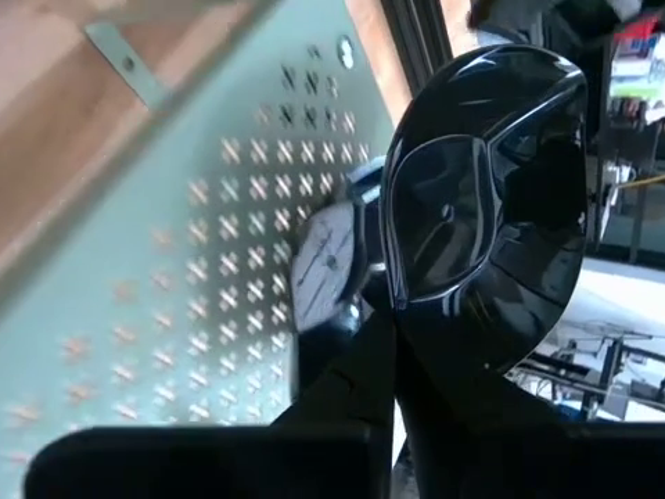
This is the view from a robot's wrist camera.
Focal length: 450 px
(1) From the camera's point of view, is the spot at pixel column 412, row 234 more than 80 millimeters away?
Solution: yes
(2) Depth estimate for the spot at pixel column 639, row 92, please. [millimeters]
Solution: 1995 millimeters
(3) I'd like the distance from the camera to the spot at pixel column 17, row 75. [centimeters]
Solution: 21.2 centimeters
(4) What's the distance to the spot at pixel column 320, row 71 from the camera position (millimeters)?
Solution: 151 millimeters
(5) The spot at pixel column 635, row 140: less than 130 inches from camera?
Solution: yes
